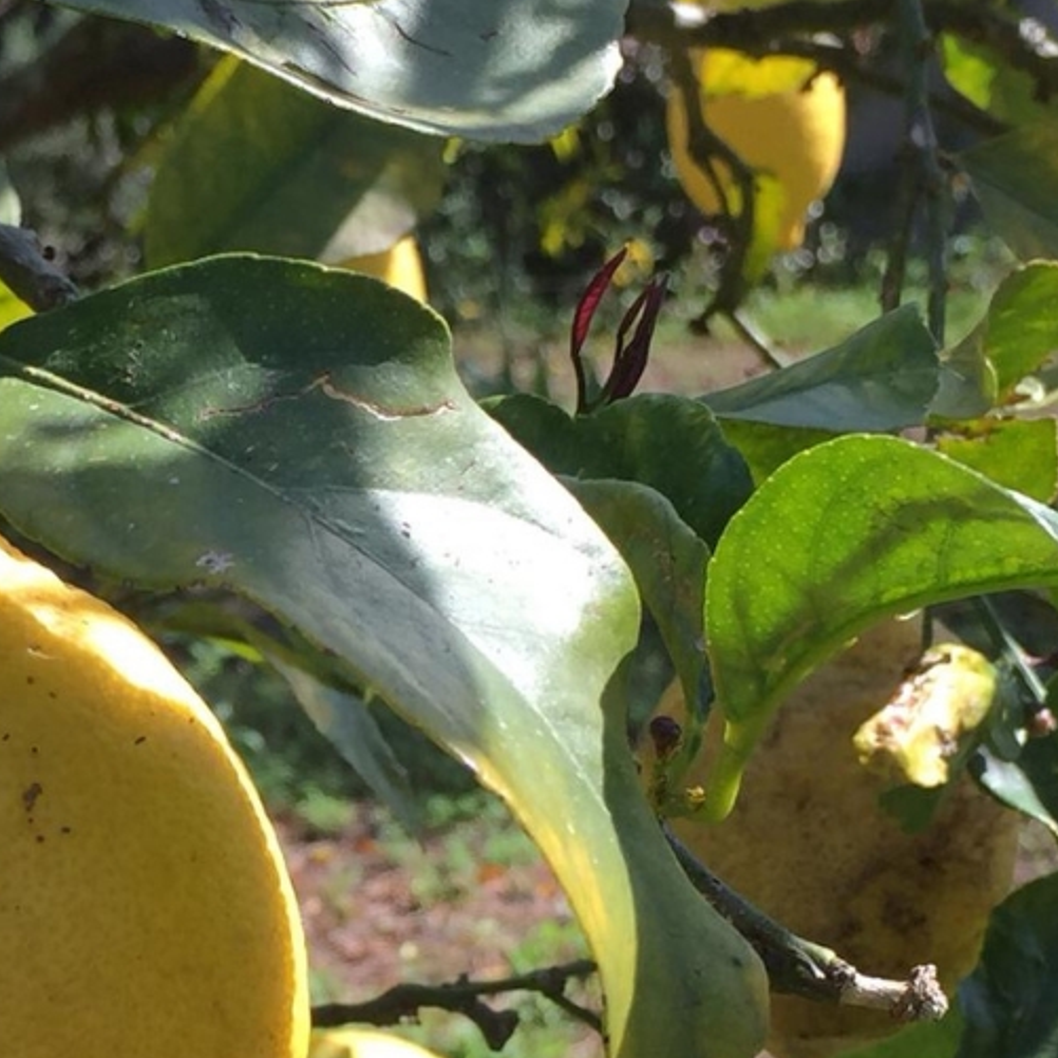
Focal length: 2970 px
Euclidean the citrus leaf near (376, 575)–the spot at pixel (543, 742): 0.024 meters
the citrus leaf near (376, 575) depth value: 0.295 meters
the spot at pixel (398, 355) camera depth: 0.309 meters
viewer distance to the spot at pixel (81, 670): 0.314 meters
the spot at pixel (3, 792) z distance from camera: 0.307 meters
